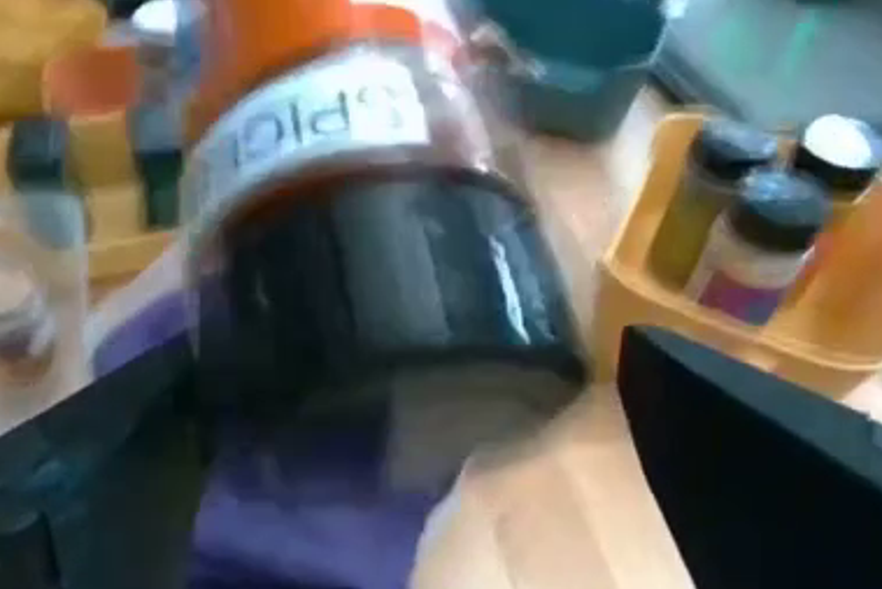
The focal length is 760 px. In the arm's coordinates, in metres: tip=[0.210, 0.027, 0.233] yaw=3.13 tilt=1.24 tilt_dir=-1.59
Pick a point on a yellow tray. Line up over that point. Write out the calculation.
Yellow tray: pixel (848, 296)
Where the gripper would land: (417, 370)
Offset right in the picture ~ 0.284 m
Offset up in the picture ~ 0.242 m
Picture right, in the arm's axes = (cos(yaw), sin(yaw)) = (cos(3.13), sin(3.13)) = (-1.000, 0.012)
Picture up, in the arm's axes = (-sin(yaw), cos(yaw)) = (-0.012, -1.000)
Move = offset right * picture right + offset up * picture up = 0.284 * (-1.000, 0.012) + 0.242 * (-0.012, -1.000) = (-0.287, -0.239) m
Target = tip + move = (0.210, 0.027) + (-0.287, -0.239) = (-0.077, -0.212) m
Length of the move = sqrt((-0.287)**2 + (-0.239)**2) = 0.373 m
Lined up before moving (within 0.02 m)? 0.373 >= 0.02, so no
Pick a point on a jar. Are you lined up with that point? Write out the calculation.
Jar: pixel (734, 147)
Where the gripper would land: (417, 370)
Offset right in the picture ~ 0.215 m
Offset up in the picture ~ 0.296 m
Picture right, in the arm's axes = (cos(yaw), sin(yaw)) = (cos(3.13), sin(3.13)) = (-1.000, 0.012)
Picture up, in the arm's axes = (-sin(yaw), cos(yaw)) = (-0.012, -1.000)
Move = offset right * picture right + offset up * picture up = 0.215 * (-1.000, 0.012) + 0.296 * (-0.012, -1.000) = (-0.219, -0.293) m
Target = tip + move = (0.210, 0.027) + (-0.219, -0.293) = (-0.009, -0.266) m
Length of the move = sqrt((-0.219)**2 + (-0.293)**2) = 0.366 m
Lined up (within 0.02 m)? 0.366 >= 0.02, so no
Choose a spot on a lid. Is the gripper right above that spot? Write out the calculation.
Lid: pixel (838, 157)
Where the gripper would land: (417, 370)
Offset right in the picture ~ 0.265 m
Offset up in the picture ~ 0.280 m
Picture right, in the arm's axes = (cos(yaw), sin(yaw)) = (cos(3.13), sin(3.13)) = (-1.000, 0.012)
Picture up, in the arm's axes = (-sin(yaw), cos(yaw)) = (-0.012, -1.000)
Move = offset right * picture right + offset up * picture up = 0.265 * (-1.000, 0.012) + 0.280 * (-0.012, -1.000) = (-0.268, -0.277) m
Target = tip + move = (0.210, 0.027) + (-0.268, -0.277) = (-0.058, -0.250) m
Length of the move = sqrt((-0.268)**2 + (-0.277)**2) = 0.385 m
Lined up (within 0.02 m)? 0.385 >= 0.02, so no
